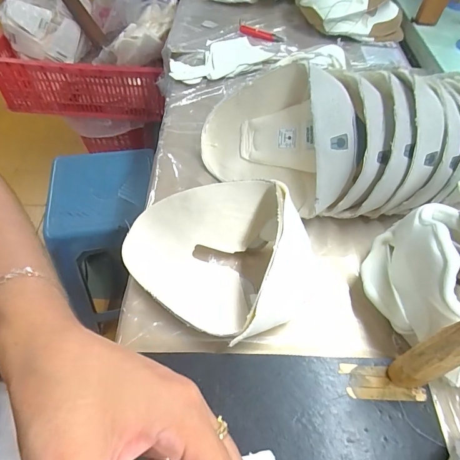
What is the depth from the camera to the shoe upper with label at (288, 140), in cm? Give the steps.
Edge pixels: (200, 140), (357, 140)
Real size across the view: about 21.2 cm
Size in pixels = 357 - 200 = 157 px
Focal length: about 350 px
Depth = focal length * real size / size in pixels = 350 * 21.2 / 157 = 47.3 cm
